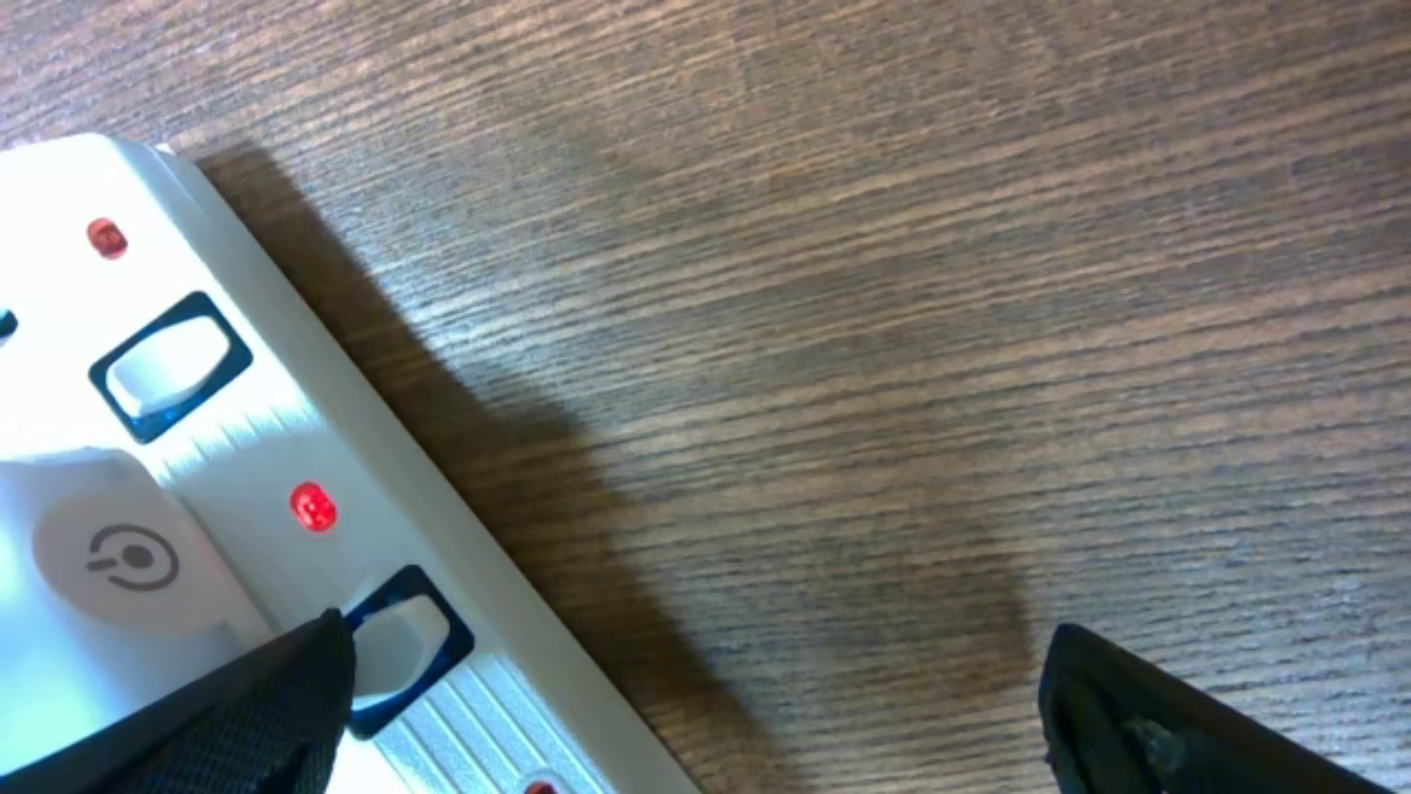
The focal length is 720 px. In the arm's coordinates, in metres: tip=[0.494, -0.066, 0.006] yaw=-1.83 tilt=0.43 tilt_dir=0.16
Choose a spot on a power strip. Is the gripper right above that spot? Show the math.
Power strip: pixel (272, 442)
Where the gripper would land: (718, 613)
Error right in the image: about -0.062 m
Error up in the image: about 0.028 m
Image right, in the arm's axes = (cos(yaw), sin(yaw)) = (cos(-1.83), sin(-1.83)) = (-0.256, -0.967)
Image up, in the arm's axes = (-sin(yaw), cos(yaw)) = (0.967, -0.256)
Move = error right * image right + error up * image up = -0.062 * (-0.256, -0.967) + 0.028 * (0.967, -0.256) = (0.043, 0.053) m
New position = tip + move = (0.494, -0.066) + (0.043, 0.053) = (0.537, -0.013) m
Distance to move = sqrt(0.043^2 + 0.053^2) = 0.068 m
Lined up (within 0.02 m)? 0.068 >= 0.02, so no
